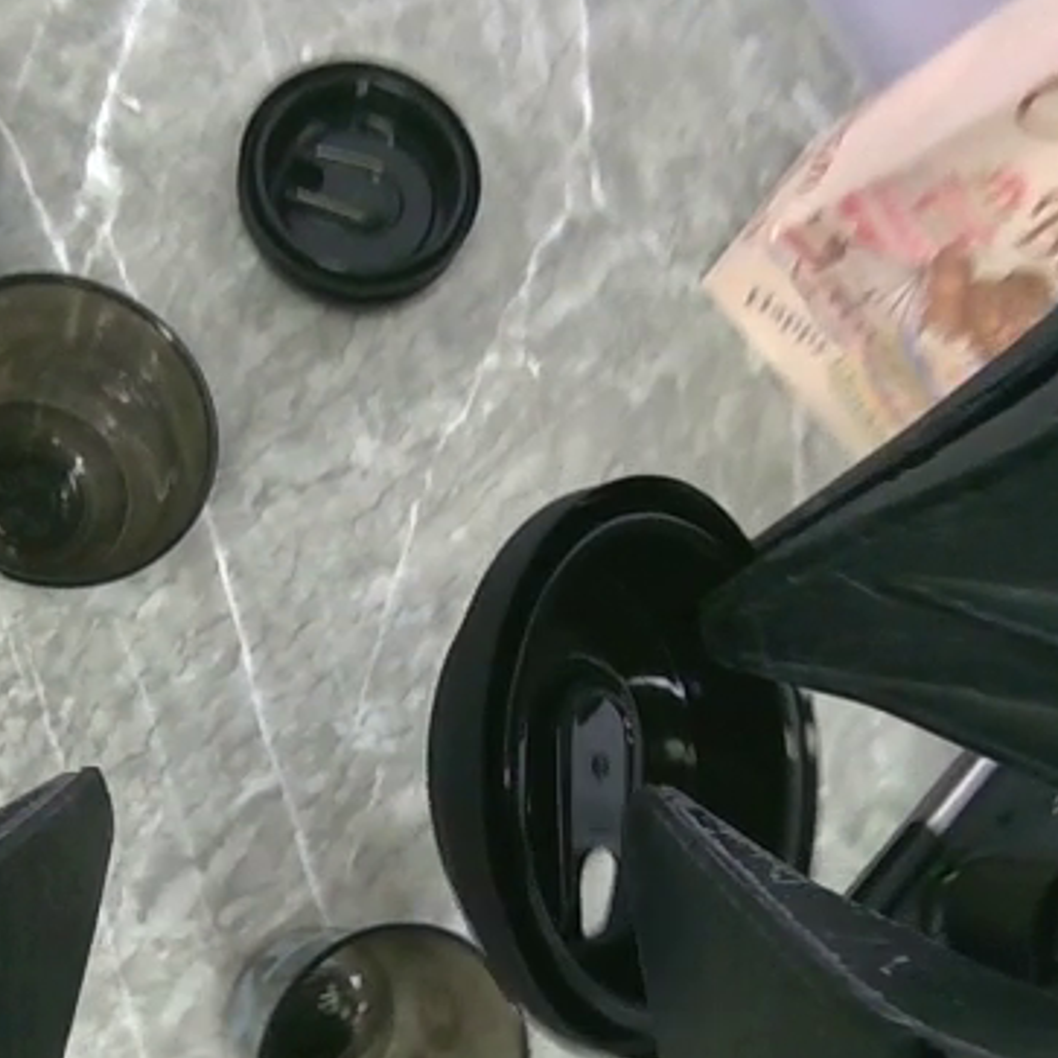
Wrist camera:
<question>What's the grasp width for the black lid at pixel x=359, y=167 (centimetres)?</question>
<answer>9.0</answer>
